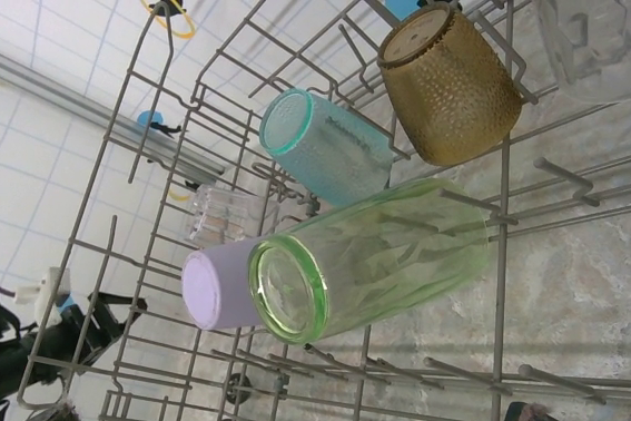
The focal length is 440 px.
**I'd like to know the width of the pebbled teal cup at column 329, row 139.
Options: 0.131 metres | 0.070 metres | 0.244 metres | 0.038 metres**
0.070 metres

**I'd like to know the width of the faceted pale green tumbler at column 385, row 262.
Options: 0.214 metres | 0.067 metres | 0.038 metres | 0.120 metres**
0.067 metres

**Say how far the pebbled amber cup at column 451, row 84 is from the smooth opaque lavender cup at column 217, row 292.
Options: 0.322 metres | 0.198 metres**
0.198 metres

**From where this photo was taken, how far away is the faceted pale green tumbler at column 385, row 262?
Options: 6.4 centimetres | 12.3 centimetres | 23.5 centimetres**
23.5 centimetres

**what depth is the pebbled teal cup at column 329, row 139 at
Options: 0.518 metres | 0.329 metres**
0.329 metres

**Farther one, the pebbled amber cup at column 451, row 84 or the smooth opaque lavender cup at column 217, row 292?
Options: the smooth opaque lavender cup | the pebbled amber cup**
the smooth opaque lavender cup

